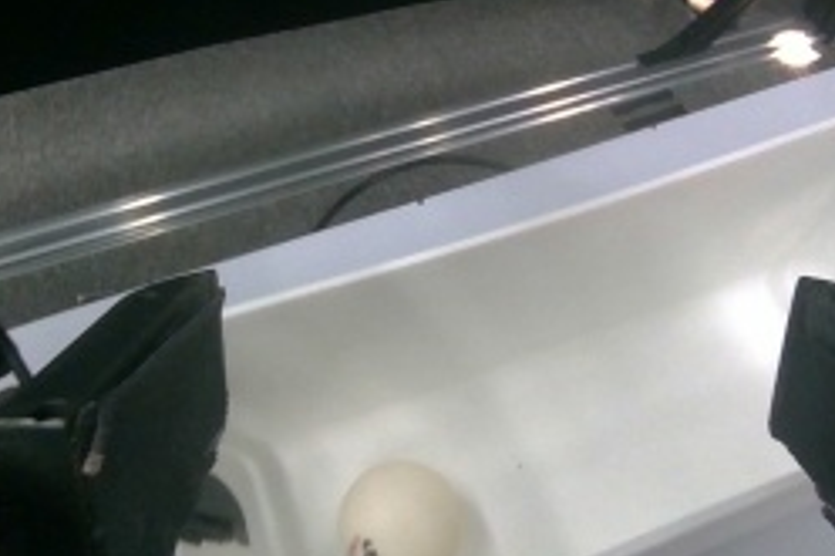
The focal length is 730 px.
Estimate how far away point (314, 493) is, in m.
0.27
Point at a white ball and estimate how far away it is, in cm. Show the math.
Position in the image: (402, 527)
Endpoints: (345, 499), (457, 554)
Apparent size = √((457 - 345)² + (554 - 499)²) = 125 px
Physical size ≈ 4.4 cm
Distance from the camera = focal length × physical size / apparent size = 730 × 4.4 / 125 = 25.7 cm
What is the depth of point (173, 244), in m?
1.14
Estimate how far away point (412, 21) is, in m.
1.37
